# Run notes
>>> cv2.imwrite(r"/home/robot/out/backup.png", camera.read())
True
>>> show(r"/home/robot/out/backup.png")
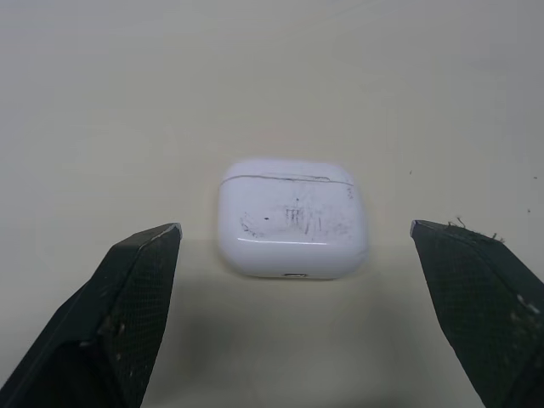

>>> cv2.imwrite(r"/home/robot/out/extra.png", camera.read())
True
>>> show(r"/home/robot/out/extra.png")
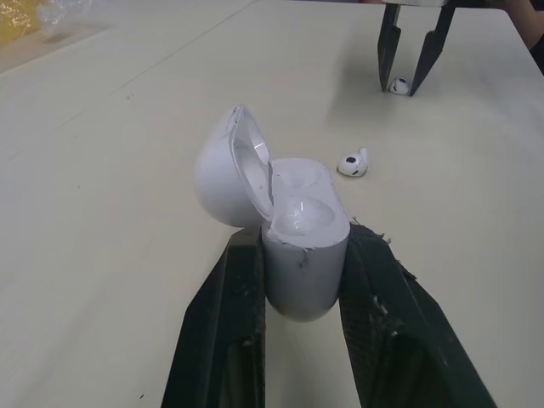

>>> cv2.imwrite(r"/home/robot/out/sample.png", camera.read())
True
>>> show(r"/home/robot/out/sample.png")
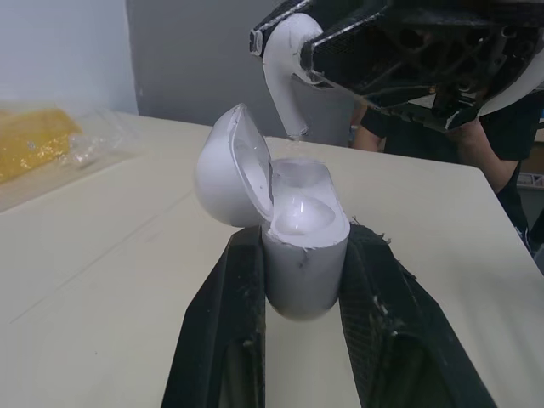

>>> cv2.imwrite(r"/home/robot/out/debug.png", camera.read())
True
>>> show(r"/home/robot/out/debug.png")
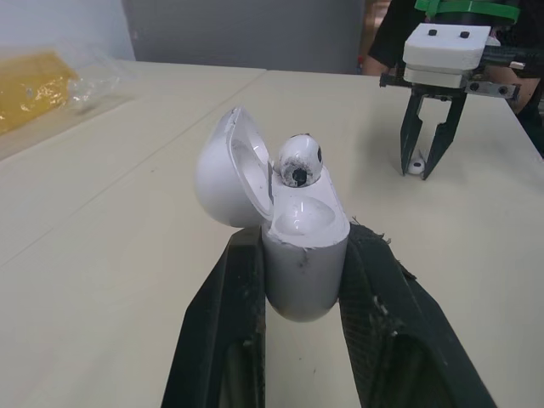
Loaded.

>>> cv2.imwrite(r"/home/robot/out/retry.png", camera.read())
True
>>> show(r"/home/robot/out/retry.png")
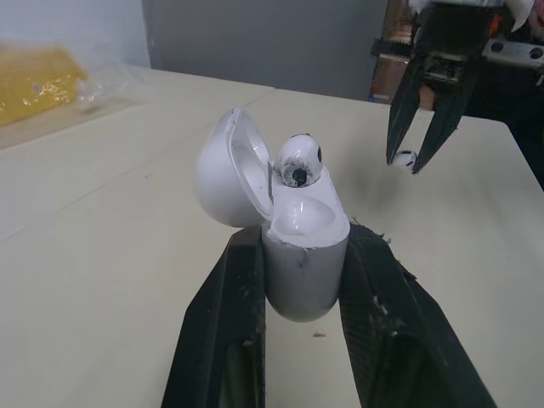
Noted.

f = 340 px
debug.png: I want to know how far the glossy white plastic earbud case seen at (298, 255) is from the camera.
About 2.8 inches from the camera.
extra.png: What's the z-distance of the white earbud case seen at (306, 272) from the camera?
Maybe 2.9 inches.
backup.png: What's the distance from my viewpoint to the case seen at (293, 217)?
Estimated at 4.1 inches.
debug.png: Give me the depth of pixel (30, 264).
Maybe 9.2 inches.
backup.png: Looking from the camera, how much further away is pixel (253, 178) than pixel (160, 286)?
Just about 1.2 inches.
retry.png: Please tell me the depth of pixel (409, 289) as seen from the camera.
2.5 inches.
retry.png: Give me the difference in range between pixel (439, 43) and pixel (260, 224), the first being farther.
Just about 4.6 inches.
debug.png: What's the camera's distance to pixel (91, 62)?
Estimated at 19.7 inches.
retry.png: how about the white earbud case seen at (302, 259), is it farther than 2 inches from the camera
yes
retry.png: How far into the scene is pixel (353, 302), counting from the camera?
Estimated at 2.8 inches.
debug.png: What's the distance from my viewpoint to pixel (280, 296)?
Depth: 3.2 inches.
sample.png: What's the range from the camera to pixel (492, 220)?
Maybe 15.7 inches.
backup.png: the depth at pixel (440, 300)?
3.4 inches from the camera.
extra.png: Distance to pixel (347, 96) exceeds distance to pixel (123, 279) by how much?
About 5.1 inches further away.
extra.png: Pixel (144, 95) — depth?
It's about 12.5 inches away.
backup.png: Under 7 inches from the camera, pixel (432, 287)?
yes
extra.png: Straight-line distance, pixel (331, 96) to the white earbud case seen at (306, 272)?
roughly 9.9 inches
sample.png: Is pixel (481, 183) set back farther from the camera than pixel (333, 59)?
yes
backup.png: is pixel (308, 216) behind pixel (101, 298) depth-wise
yes
